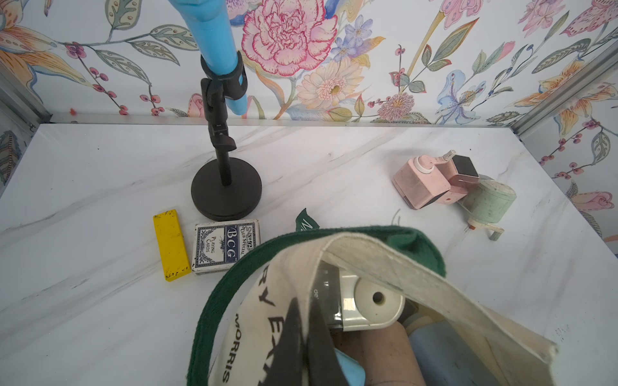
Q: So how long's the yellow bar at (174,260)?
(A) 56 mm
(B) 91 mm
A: (B) 91 mm
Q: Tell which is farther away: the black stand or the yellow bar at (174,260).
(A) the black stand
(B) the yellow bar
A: (A) the black stand
